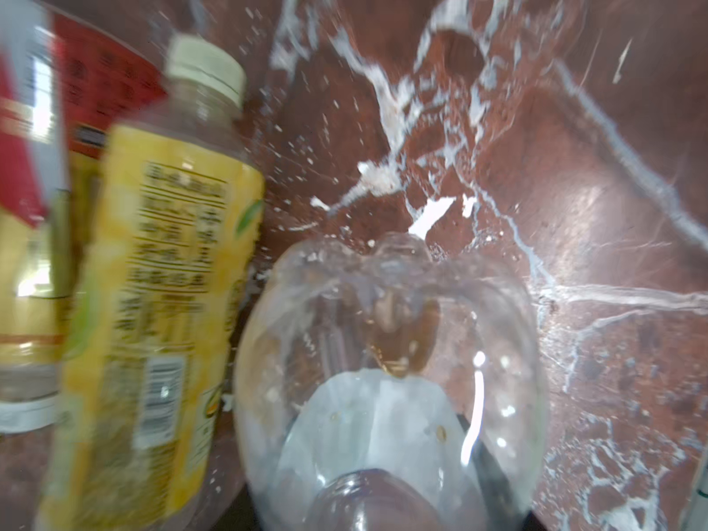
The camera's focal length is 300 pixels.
distance from the point at (532, 267) to the point at (432, 103) in inches? Use a full sentence.
Answer: A string stretched from the point at (532, 267) to the point at (432, 103) would measure 4 in.
how far the point at (452, 235) from the point at (187, 295)
[inches] Use a full sentence.
Answer: distance from the point at (452, 235) to the point at (187, 295) is roughly 5 in
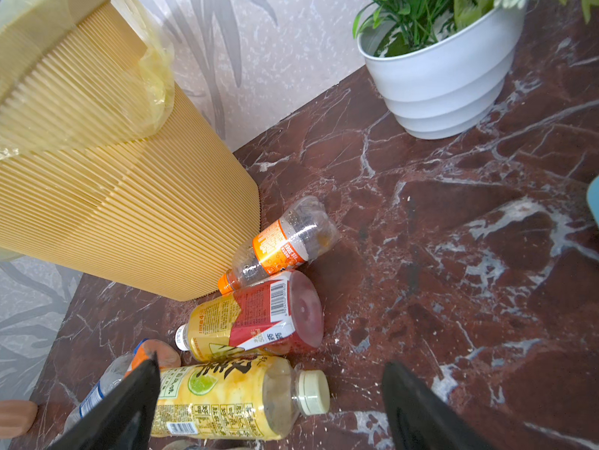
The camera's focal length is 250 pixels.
distance from the point at (59, 177) to the point at (552, 410) in inches? Use a full sentence.
Answer: A string stretched from the point at (59, 177) to the point at (552, 410) would measure 15 in.
how far the point at (469, 40) from the point at (243, 72)
[inches] Use a full sentence.
Answer: distance from the point at (469, 40) to the point at (243, 72) is roughly 14 in
